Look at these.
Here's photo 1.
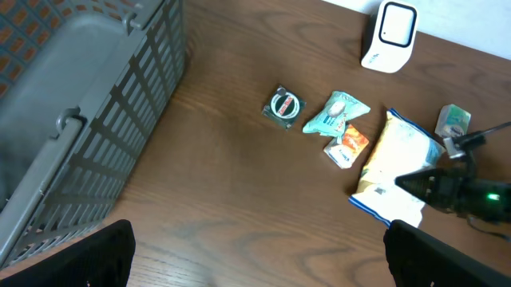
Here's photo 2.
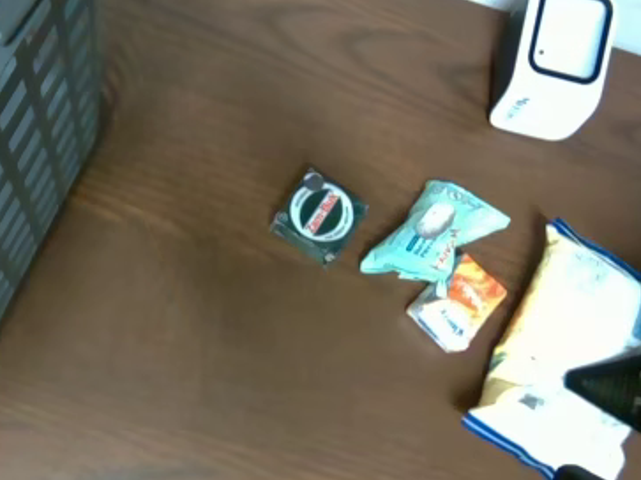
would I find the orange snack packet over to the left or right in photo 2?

right

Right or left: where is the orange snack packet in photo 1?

right

